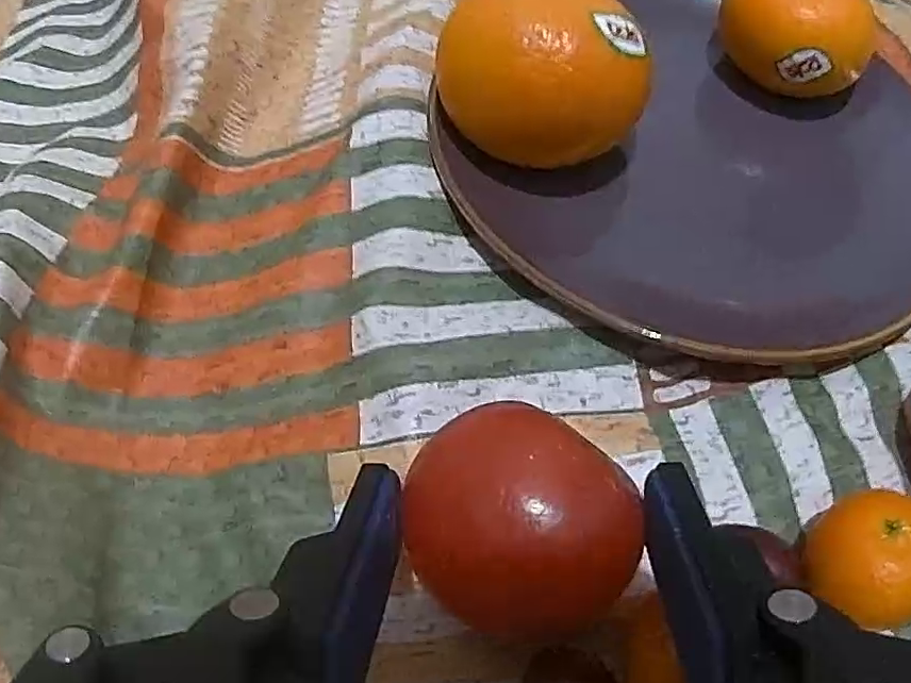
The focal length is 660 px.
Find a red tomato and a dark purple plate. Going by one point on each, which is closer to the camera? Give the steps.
Red tomato: at (522, 522), depth ~ 10.6 cm
Dark purple plate: at (751, 225), depth ~ 20.3 cm
Comparison: 10.6 < 20.3
Closer to the camera: red tomato
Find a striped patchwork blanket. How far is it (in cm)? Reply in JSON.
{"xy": [84, 335], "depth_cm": 15.9}
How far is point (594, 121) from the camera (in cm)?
18.1
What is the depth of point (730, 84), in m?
0.238
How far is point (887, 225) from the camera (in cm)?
20.1
